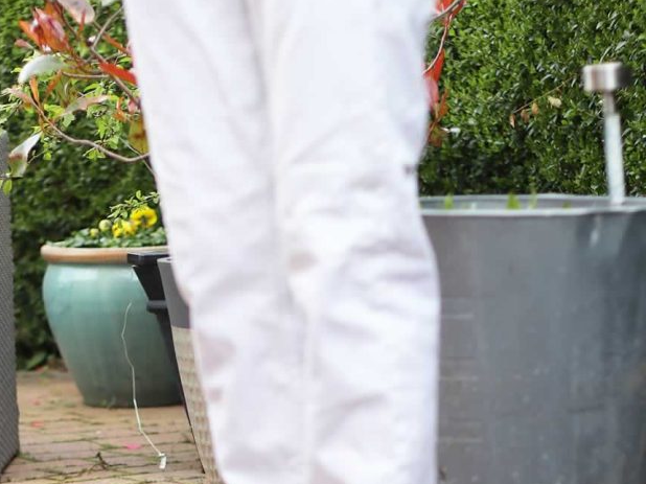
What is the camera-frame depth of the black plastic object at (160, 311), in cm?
733.0
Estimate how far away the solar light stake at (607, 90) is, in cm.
455.2
